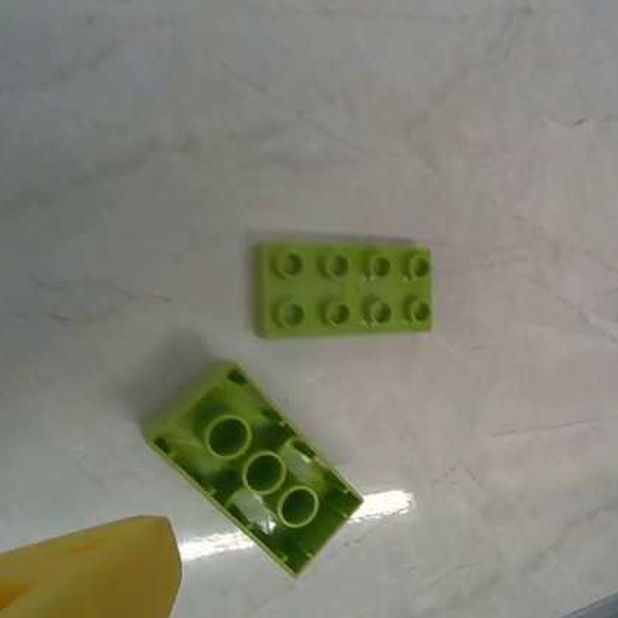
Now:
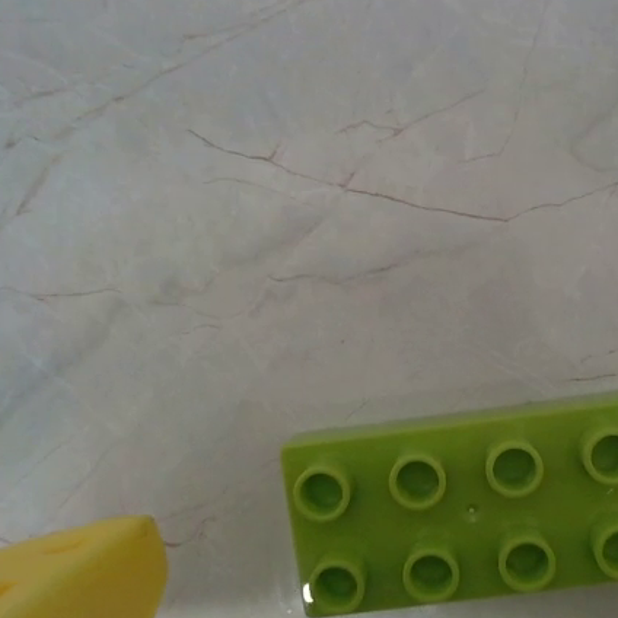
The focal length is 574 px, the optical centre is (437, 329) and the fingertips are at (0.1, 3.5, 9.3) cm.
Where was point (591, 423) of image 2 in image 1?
[414, 252]
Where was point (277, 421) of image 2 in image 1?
[246, 233]
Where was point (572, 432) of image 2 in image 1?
[404, 255]
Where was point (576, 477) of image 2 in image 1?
[404, 276]
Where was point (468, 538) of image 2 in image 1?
[356, 298]
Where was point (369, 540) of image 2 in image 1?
[311, 292]
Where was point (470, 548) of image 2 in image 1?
[357, 303]
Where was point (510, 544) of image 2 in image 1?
[376, 302]
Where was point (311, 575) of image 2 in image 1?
[281, 307]
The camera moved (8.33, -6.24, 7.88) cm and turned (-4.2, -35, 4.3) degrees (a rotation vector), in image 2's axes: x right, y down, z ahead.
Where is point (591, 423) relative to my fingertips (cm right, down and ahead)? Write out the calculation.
In image 1: (414, 252)
Lens distortion: small
Without the rotation = (414, 252) rotated by (4.2, 35, -4.3) degrees = (798, 176)
Parallax in y = 176 - 423 = -247 px
Pixels from centre = 176 - 329 = -153 px
Depth = (focal length · move down - pixels from centre · move ahead) / parallax = (574 · (-6.24) - (-153) · 7.88) / (-247) = (-3581.76 - (-1205.64)) / (-247) = -2376.12 / (-247) = 9.6 cm
Right of the camera = (x - centre x) · depth / focal length = (591 - 437) · 9.6 / 574 = 2.6 cm
Down from the camera = (y - centre y) · depth / focal length = (423 - 329) · 9.6 / 574 = 1.6 cm
Offset = (right, down, depth) - fingertips = (2.6, 1.6, 9.6) - (0.1, 3.5, 9.3) = (2.5, -1.9, 0.3) cm
Is that point where the fingertips would close? maybe
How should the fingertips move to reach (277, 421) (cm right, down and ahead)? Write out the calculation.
In image 1: (246, 233)
Lens distortion: small
Without the rotation = (246, 233) rotated by (4.2, 35, -4.3) degrees = (599, 191)
Parallax in x = 599 - 277 = 322 px
Pixels from centre = 599 - 437 = 162 px
Depth = (focal length · move right - pixels from centre · move ahead) / parallax = (574 · 8.33 - 162 · 7.88) / 322 = (4781.42 - 1276.56) / 322 = 3504.86 / 322 = 10.9 cm
Right of the camera = (x - centre x) · depth / focal length = (277 - 437) · 10.9 / 574 = -3.0 cm
Down from the camera = (y - centre y) · depth / focal length = (421 - 329) · 10.9 / 574 = 1.7 cm
Offset = (right, down, depth) - fingertips = (-3.0, 1.7, 10.9) - (0.1, 3.5, 9.3) = (-3.1, -1.8, 1.6) cm
Is that point where the fingertips would close? no
